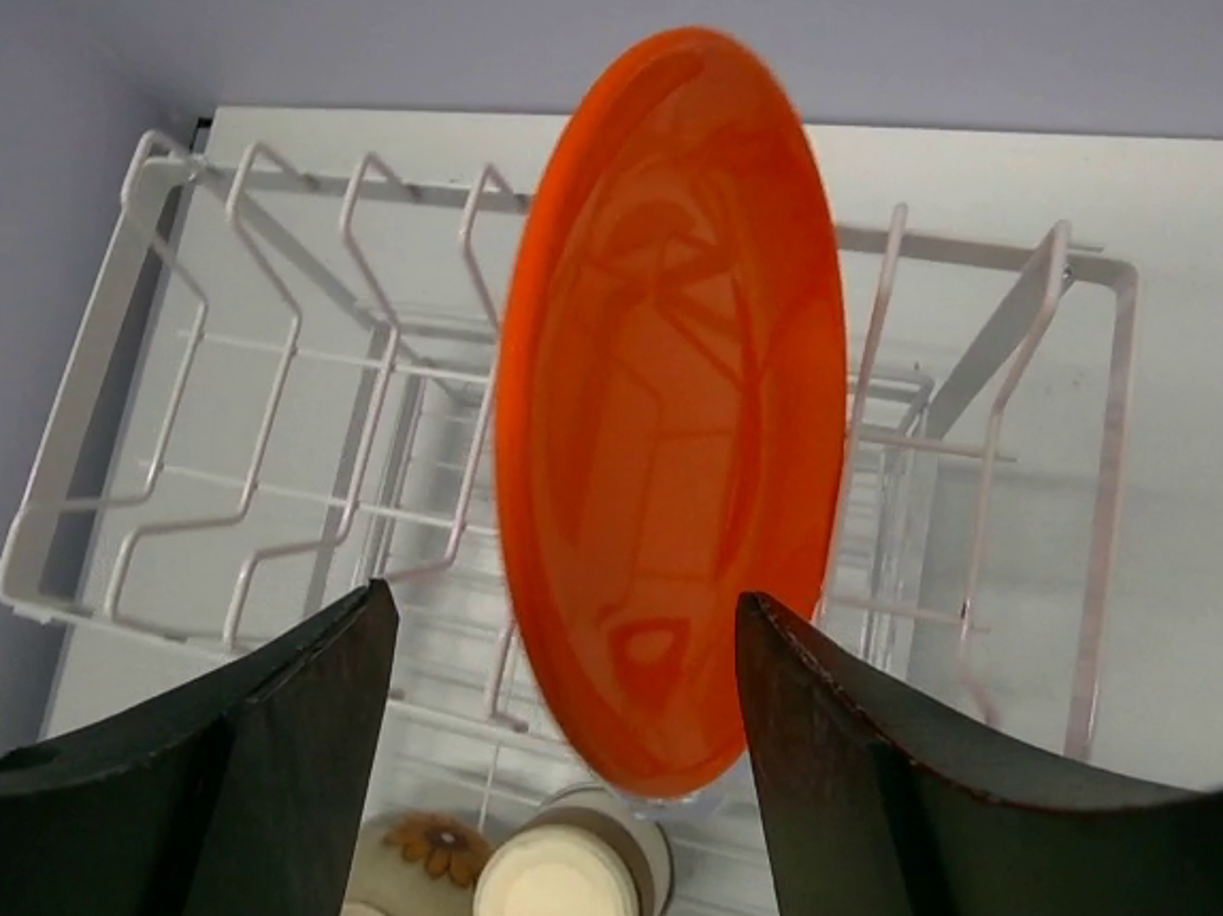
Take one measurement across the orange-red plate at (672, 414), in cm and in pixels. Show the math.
True size ≈ 14.1 cm
Opposite edges: (671, 33), (671, 795)
Apparent size = 795 − 33 = 762 px
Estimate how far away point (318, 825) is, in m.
0.11
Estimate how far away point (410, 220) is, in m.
0.54
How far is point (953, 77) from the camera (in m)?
0.45
